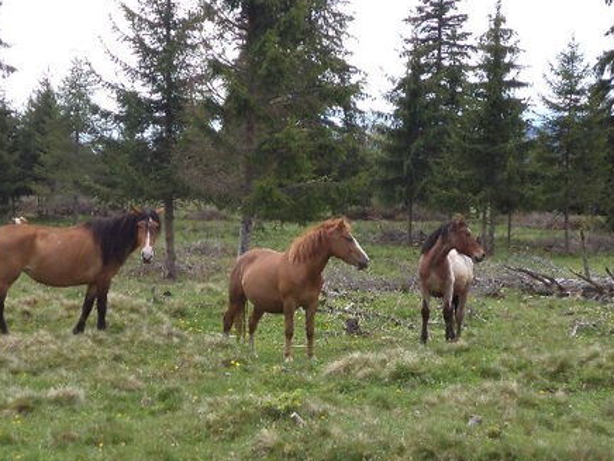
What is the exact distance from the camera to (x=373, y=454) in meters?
6.83

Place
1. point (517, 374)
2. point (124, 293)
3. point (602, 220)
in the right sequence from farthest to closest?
point (602, 220) → point (124, 293) → point (517, 374)

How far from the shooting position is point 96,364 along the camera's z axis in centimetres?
1037

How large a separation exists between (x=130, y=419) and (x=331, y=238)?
4.86 m

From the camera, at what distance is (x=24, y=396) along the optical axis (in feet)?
26.6

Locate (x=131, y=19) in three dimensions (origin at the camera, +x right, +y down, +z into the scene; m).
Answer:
(-6.24, -7.49, 22.16)

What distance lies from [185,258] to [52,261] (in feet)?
47.9

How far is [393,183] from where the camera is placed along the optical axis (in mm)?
36616

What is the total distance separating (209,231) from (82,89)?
14811 millimetres

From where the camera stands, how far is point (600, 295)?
56.0ft

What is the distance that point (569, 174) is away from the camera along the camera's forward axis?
32.5 meters

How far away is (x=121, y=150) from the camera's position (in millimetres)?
22621

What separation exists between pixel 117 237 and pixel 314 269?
4.34m

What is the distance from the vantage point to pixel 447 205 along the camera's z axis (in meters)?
32.9

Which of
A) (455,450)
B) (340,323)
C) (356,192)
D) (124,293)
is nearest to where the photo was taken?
(455,450)

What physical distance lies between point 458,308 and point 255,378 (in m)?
5.38

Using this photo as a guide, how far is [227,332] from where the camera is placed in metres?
12.8

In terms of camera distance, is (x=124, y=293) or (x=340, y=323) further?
(x=124, y=293)

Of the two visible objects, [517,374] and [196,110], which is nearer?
[517,374]

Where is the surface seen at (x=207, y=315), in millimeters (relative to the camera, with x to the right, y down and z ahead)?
(-2506, 2129, 15537)

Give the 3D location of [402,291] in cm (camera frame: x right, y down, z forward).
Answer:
(296, 190, 1959)

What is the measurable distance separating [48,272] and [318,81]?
1161 centimetres

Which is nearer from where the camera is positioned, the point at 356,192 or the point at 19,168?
the point at 356,192
